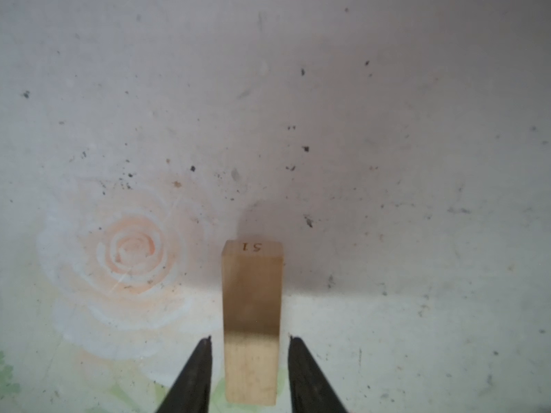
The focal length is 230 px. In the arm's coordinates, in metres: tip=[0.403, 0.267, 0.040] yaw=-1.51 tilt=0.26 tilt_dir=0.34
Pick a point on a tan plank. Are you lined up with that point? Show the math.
Tan plank: at (251, 314)
Spot straight below the gripper: (248, 335)
Offset right in the picture: about 0.002 m
Offset up in the picture: about 0.010 m
Picture right, in the arm's axes = (cos(yaw), sin(yaw)) = (cos(-1.51), sin(-1.51)) = (0.061, -0.998)
Picture up, in the arm's axes = (-sin(yaw), cos(yaw)) = (0.998, 0.061)
Move = offset right * picture right + offset up * picture up = 0.002 * (0.061, -0.998) + 0.010 * (0.998, 0.061) = (0.010, -0.001) m
New position = tip + move = (0.403, 0.267) + (0.010, -0.001) = (0.413, 0.266) m
Distance to move = sqrt(0.010^2 + (-0.001)^2) = 0.010 m
Lined up (within 0.02 m)? 0.010 < 0.02, so yes
